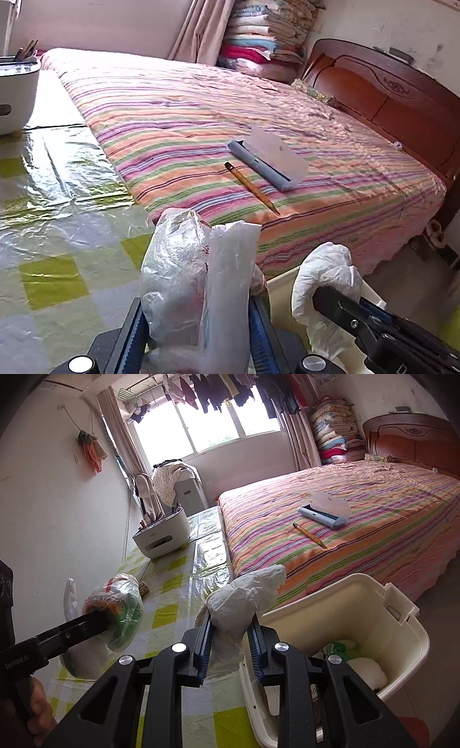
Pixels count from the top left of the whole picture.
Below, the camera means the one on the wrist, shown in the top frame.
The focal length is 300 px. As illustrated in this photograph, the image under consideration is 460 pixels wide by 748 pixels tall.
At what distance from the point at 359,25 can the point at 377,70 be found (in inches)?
19.30

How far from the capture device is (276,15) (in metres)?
2.386

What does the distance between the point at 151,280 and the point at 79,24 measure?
2787 mm

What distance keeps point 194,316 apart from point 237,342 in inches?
0.69

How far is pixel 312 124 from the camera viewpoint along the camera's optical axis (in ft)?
4.097

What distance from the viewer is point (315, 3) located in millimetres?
2467

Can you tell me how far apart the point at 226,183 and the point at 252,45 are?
242.4cm

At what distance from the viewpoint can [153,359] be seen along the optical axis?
0.089 metres

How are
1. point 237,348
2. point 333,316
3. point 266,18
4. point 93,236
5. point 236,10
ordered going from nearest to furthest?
point 237,348, point 333,316, point 93,236, point 266,18, point 236,10

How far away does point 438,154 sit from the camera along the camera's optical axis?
5.689ft

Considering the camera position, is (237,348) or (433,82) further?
(433,82)

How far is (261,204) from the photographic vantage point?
470mm

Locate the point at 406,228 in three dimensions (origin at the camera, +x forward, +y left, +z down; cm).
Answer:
(115.7, -77.1, 15.2)

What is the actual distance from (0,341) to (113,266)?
0.135m

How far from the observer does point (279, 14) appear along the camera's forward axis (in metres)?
2.373

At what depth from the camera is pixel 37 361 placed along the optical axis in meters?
0.163

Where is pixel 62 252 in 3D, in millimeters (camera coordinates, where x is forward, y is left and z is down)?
(264, 166, 61)

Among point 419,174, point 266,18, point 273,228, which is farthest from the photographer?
point 266,18

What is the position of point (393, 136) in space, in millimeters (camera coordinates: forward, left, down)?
(1973, -1188, -403)

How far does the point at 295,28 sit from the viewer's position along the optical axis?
8.331 ft

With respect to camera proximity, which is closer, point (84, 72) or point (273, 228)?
point (273, 228)

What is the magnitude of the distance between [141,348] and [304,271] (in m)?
0.142

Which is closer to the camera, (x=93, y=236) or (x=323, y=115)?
(x=93, y=236)
